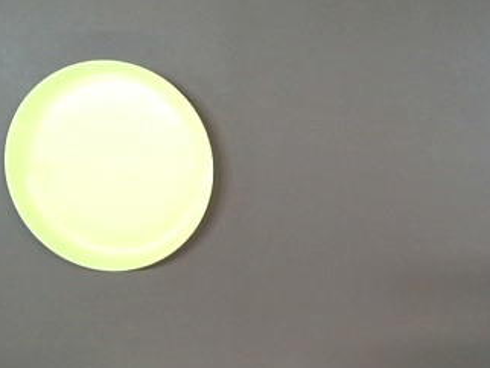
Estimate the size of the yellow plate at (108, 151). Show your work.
True size ~ 18.4 cm
Edges: (108, 61), (108, 269)
Size in pixels = 269 - 61 = 208 px
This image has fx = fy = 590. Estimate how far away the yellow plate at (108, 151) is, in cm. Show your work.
Distance = focal length * true size / size in pixels = 590 * 18.4 / 208 = 52.2 cm
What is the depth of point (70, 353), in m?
0.56
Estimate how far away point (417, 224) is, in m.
0.54
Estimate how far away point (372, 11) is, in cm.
51.3
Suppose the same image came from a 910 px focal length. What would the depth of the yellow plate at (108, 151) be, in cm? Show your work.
Distance = focal length * true size / size in pixels = 910 * 18.4 / 208 = 80.5 cm
